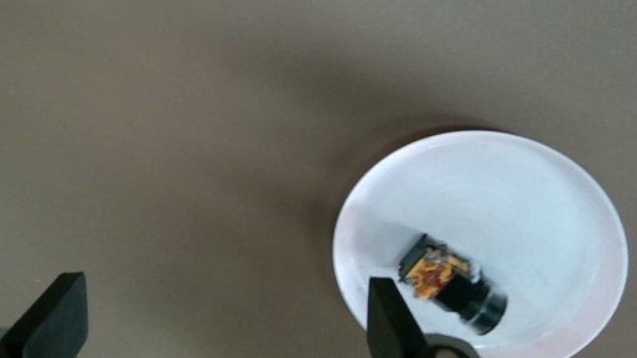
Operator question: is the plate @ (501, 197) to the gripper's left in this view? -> no
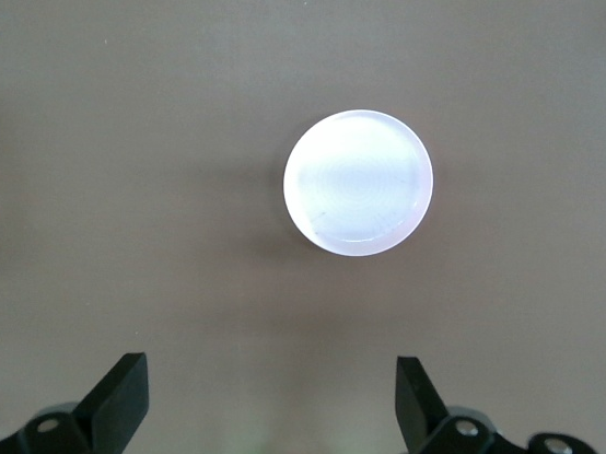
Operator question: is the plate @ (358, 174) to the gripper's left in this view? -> no
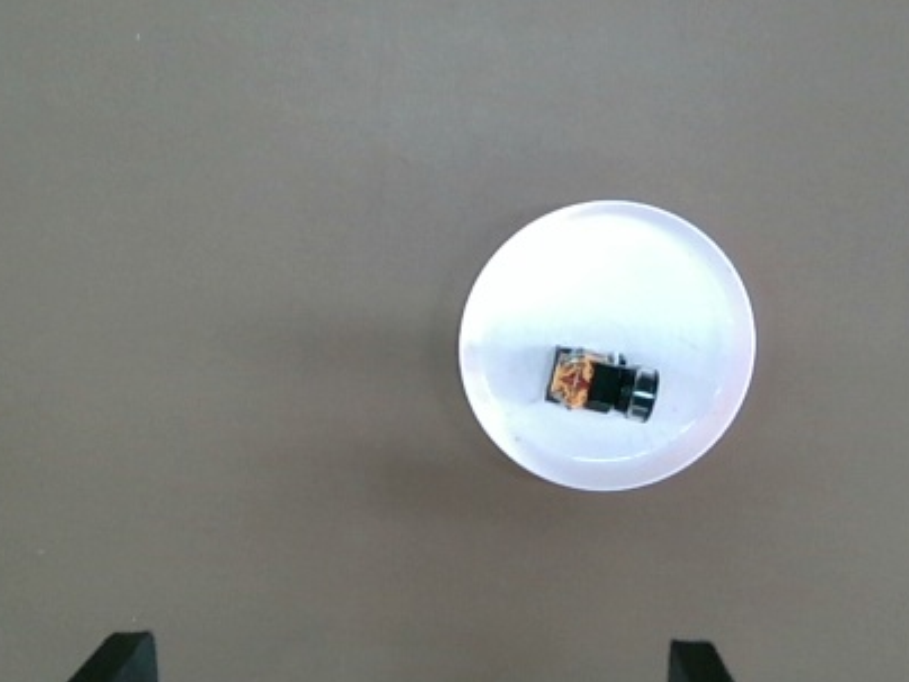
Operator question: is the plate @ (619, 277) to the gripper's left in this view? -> no
